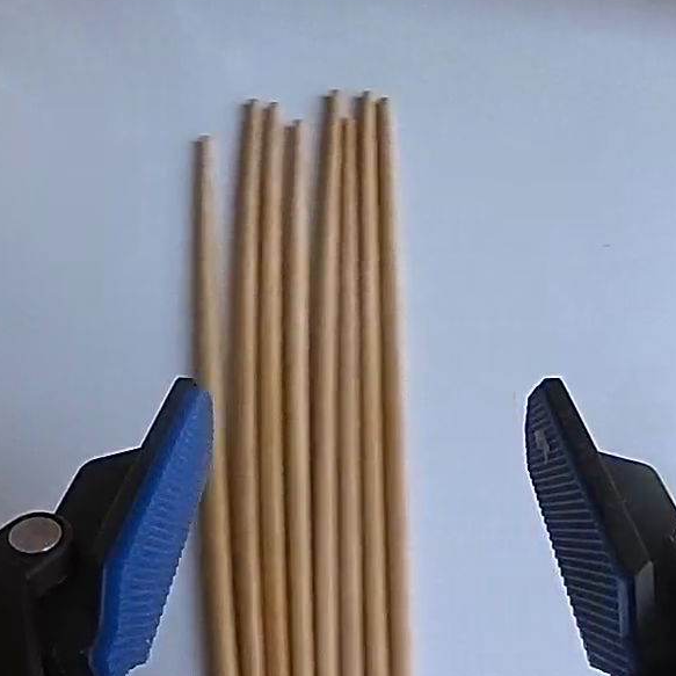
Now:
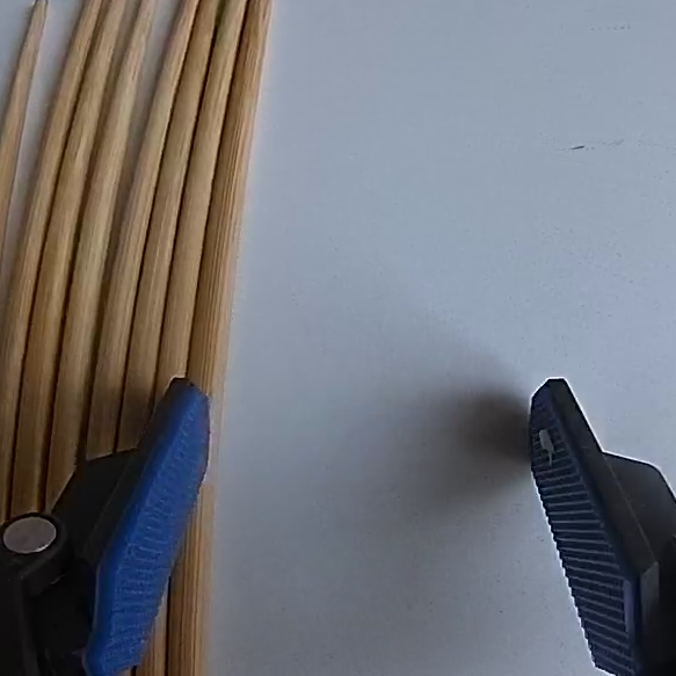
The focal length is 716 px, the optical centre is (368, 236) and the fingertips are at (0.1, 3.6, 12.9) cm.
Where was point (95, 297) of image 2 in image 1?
[306, 375]
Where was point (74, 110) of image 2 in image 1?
[260, 231]
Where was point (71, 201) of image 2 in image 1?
[273, 303]
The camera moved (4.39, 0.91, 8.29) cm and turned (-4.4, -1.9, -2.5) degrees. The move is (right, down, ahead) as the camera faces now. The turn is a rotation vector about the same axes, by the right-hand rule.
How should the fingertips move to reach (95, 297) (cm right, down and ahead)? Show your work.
Same point in image 1: (306, 375)
Lens distortion: large, but it has little effect on this depth
With the camera's turn undone = (306, 375) rotated by (4.4, 1.9, 2.5) degrees = (326, 316)
Shift in x = 326 − 95 = 231 px
Pixels from centre = 326 − 368 = -42 px
Depth = (focal length × move right − pixels from centre × move ahead) / shift = (716 × 4.39 − (-42) × 8.29) / 231 = (3143.24 − (-348.18)) / 231 = 3491.42 / 231 = 15.1 cm
Right of the camera ≈ -6.1 cm
Down from the camera ≈ 1.4 cm
Offset = (right, down, depth) − fingertips = (-6.1, 1.4, 15.1) − (0.1, 3.6, 12.9) = (-6.2, -2.2, 2.2) cm
Is that point where the fingertips would close? no
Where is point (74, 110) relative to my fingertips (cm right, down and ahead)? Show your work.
Same point in image 1: (260, 231)
Lens distortion: too large to triangulate
Depth by eye ≈ 16.6 cm
Right of the camera ≈ -7.3 cm
Down from the camera ≈ -3.1 cm
Offset = (right, down, depth) − fingertips = (-7.3, -3.1, 16.6) − (0.1, 3.6, 12.9) = (-7.4, -6.7, 3.7) cm
Is that point where the fingertips would close? no
